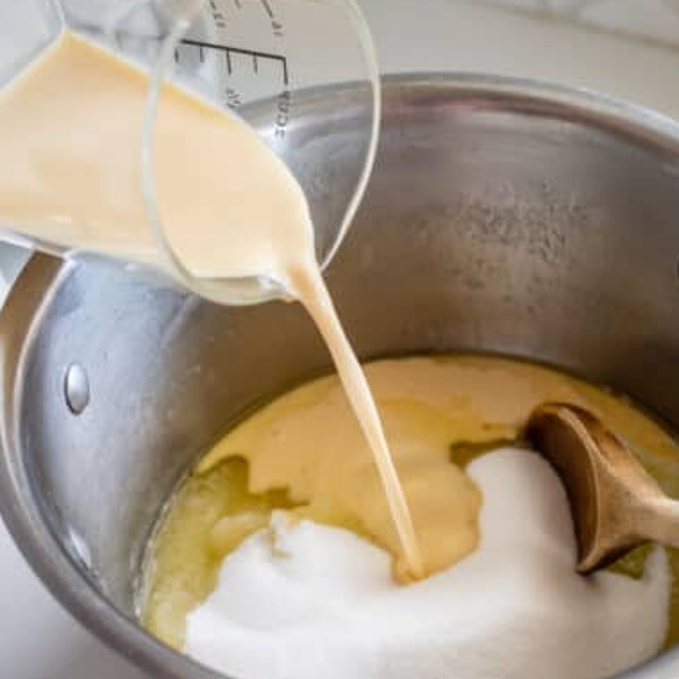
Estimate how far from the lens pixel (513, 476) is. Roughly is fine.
26 in
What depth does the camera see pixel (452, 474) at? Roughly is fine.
26 in
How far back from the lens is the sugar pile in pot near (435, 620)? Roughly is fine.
23 in
